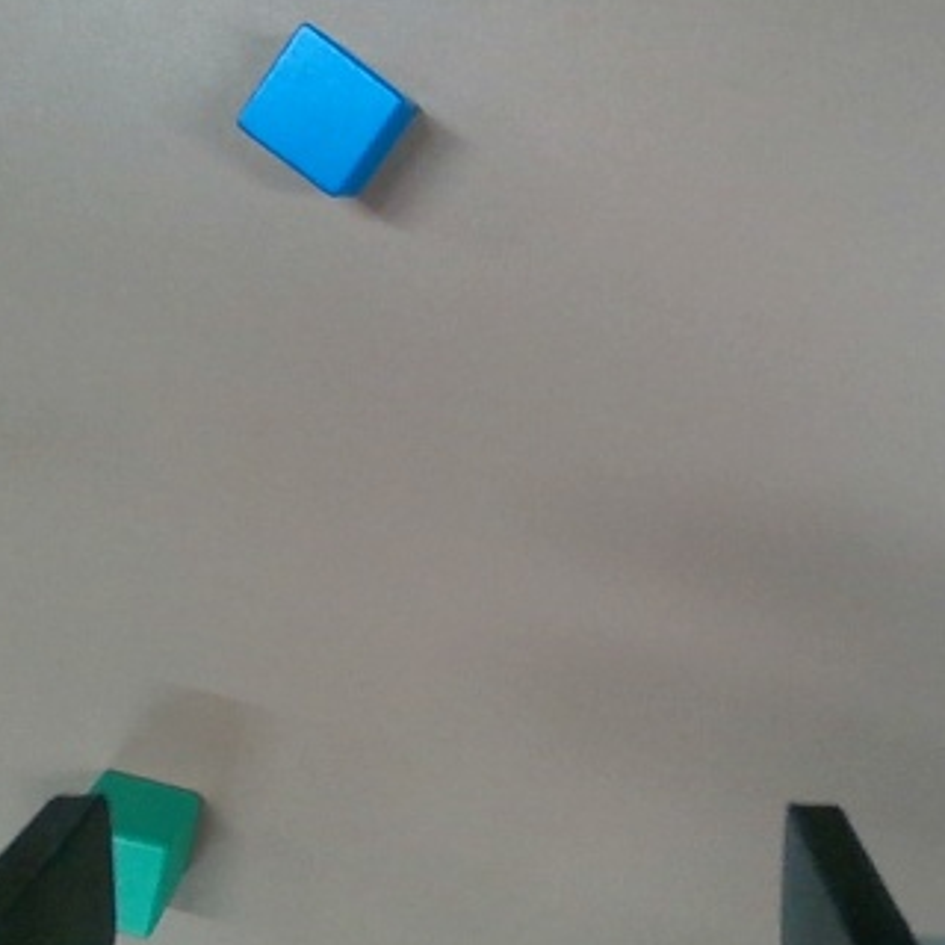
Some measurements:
Q1. Would the blue block at (323, 107) make it through a 130 millimetres-wide passage?
A1. yes

Q2. Which has more distance from the camera: the blue block at (323, 107) or the green cube?
A2. the green cube

Q3. What is the Euclidean distance between the green cube at (152, 816) and the blue block at (323, 107)? A rough figure will do.
A3. about 337 millimetres

